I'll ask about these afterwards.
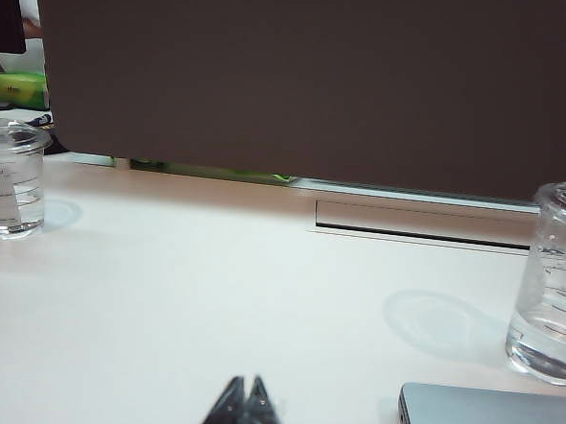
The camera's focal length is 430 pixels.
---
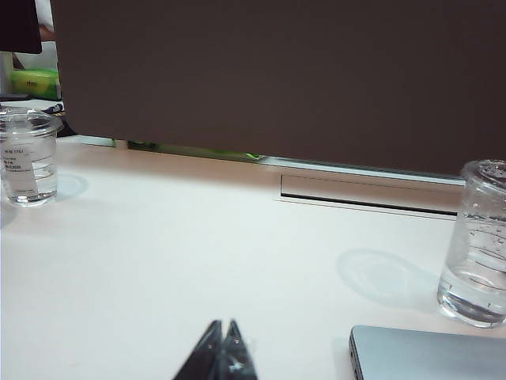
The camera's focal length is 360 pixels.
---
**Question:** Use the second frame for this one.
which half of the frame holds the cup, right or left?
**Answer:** Left

